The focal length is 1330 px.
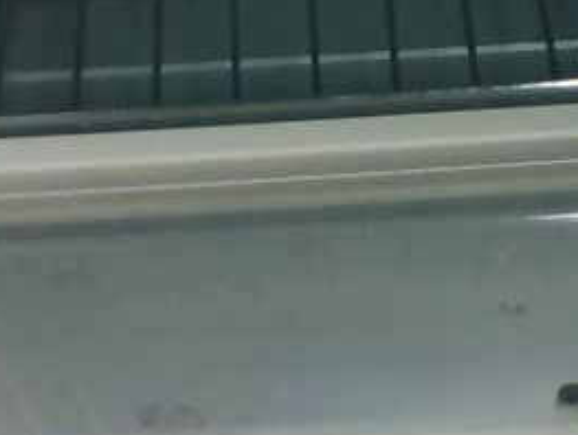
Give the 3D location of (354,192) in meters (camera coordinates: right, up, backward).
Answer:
(0.017, 0.007, -0.347)

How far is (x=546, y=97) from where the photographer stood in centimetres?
35.5

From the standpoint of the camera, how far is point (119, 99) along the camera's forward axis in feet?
1.272

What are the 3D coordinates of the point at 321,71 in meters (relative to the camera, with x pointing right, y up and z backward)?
(0.010, 0.043, -0.389)

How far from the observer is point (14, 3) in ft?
1.347

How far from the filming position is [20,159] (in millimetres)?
350

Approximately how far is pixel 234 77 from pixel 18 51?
64 mm

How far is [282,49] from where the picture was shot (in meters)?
0.396

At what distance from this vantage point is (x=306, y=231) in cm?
34.0

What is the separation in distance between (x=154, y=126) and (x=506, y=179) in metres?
0.095

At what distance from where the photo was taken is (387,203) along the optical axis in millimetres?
344

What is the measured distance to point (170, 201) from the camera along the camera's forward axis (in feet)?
1.148

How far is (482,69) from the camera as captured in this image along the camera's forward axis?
0.386 meters

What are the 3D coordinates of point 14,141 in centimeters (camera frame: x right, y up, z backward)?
(-7.1, 2.0, -35.5)
